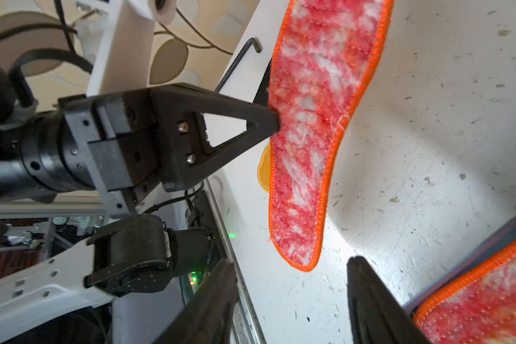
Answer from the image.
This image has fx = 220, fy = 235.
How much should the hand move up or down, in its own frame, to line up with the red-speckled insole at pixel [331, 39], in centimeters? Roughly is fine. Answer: It's 8 centimeters up.
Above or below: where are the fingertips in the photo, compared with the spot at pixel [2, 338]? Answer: In the photo, the fingertips are above the spot at pixel [2, 338].
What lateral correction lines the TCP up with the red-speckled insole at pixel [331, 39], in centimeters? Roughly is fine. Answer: Roughly 3 centimeters to the right.
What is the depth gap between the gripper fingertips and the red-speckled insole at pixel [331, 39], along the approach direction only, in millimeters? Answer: That'd be 91 millimeters.
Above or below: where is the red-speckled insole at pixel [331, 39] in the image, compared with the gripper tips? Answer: In the image, the red-speckled insole at pixel [331, 39] is above the gripper tips.
